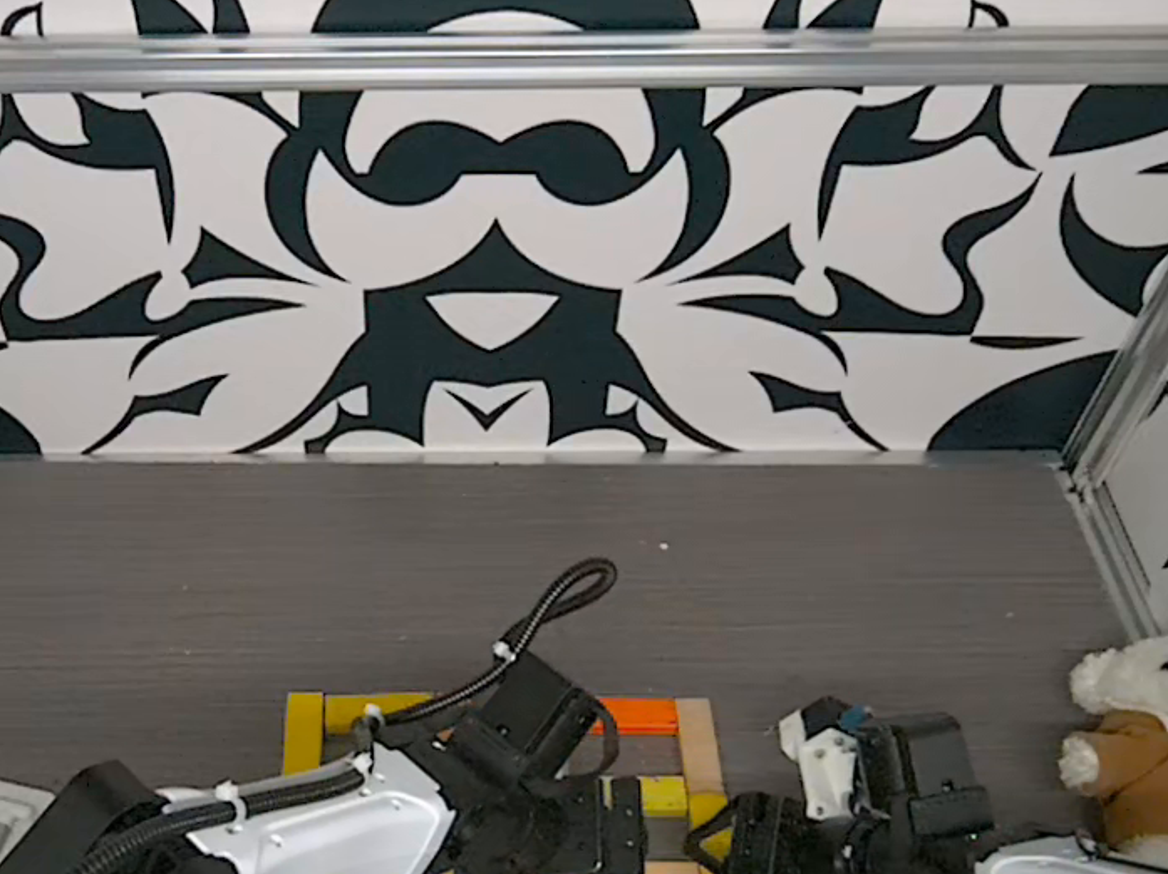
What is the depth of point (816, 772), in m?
0.886
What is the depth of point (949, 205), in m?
1.072
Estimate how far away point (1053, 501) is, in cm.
123.7
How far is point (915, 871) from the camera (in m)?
0.715
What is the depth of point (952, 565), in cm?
118.8
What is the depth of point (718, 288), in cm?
111.9
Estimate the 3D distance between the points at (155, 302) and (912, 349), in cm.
70.0
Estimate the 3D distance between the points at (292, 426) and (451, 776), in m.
0.635
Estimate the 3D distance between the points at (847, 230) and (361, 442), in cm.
48.6
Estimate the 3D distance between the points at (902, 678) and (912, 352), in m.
0.323
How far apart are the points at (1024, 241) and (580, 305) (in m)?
0.383
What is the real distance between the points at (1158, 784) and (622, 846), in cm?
41.6
